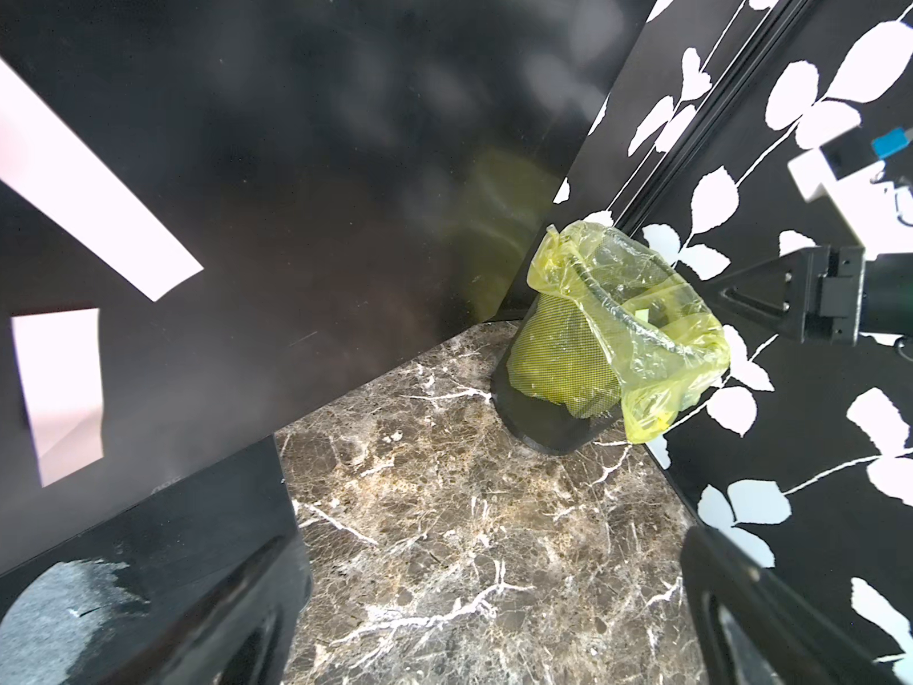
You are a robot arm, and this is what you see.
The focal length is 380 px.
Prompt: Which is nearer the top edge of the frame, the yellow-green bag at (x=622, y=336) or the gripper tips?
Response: The yellow-green bag at (x=622, y=336)

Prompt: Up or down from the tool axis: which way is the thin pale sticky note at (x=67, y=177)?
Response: Up

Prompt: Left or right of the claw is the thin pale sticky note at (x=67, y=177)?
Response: Left

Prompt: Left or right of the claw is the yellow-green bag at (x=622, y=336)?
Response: Right

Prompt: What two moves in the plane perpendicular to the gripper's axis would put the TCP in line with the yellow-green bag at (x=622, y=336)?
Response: 15.1 cm to the right, 10.6 cm down

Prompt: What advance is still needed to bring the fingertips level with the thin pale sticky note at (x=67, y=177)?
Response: ~5.0 cm

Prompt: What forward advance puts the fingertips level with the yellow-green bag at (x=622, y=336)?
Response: ~31.6 cm

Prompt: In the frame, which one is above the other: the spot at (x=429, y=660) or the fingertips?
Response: The fingertips

